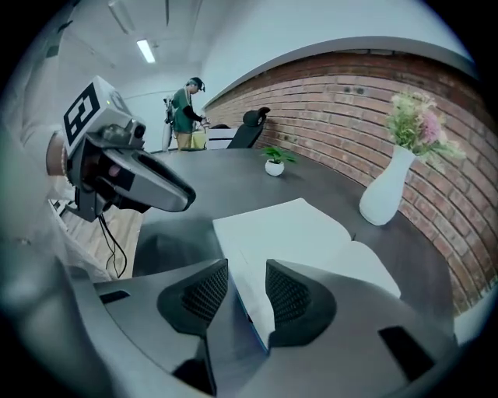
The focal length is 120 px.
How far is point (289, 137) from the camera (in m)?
0.778
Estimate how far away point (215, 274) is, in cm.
8.5
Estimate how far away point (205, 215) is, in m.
0.217
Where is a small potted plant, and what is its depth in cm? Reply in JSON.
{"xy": [274, 166], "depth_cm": 36.6}
